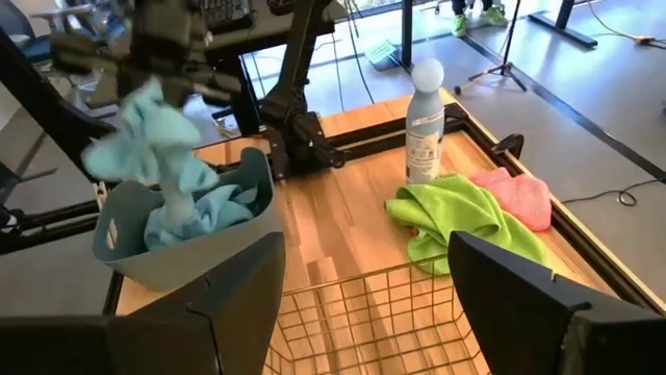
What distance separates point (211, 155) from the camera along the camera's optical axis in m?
0.80

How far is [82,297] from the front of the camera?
1560 millimetres

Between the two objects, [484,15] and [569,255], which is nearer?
[569,255]

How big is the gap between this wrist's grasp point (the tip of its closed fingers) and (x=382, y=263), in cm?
45.3

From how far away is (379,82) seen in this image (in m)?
2.62

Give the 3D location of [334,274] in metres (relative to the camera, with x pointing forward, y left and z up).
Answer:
(0.541, 0.008, -0.139)

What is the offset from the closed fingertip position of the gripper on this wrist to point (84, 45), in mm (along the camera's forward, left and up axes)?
(226, 266, 161)

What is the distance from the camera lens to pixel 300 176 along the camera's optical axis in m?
0.72

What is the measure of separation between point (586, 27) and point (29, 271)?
4.22 m

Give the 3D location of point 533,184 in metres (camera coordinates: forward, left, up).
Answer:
(0.572, -0.330, 0.004)

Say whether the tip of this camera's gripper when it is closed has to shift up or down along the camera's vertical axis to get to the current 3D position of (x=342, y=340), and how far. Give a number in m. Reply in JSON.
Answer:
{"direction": "down", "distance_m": 0.193}

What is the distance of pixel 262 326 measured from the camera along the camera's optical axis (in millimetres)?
83

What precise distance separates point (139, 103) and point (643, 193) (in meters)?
2.09

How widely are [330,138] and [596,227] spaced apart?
141.6cm

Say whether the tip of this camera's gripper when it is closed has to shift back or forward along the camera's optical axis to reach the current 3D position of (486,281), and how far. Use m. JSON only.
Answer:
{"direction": "back", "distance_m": 0.026}

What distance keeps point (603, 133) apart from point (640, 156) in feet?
0.76

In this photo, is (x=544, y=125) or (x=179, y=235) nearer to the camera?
(x=179, y=235)

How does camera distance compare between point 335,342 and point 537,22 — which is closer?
point 335,342

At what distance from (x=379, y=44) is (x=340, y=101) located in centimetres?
90.4

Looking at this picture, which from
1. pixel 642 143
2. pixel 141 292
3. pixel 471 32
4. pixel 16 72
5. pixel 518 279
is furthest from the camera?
pixel 471 32

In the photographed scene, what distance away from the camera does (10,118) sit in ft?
9.38

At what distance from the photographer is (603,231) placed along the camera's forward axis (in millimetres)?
1484

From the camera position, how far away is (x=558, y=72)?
242.7cm

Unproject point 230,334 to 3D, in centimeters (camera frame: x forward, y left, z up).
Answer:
(6.5, 2.1, -2.9)

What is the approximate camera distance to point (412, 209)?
1.796 feet

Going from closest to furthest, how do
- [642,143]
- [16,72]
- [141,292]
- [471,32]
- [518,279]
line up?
[518,279], [16,72], [141,292], [642,143], [471,32]

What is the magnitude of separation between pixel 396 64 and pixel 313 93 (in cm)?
75.3
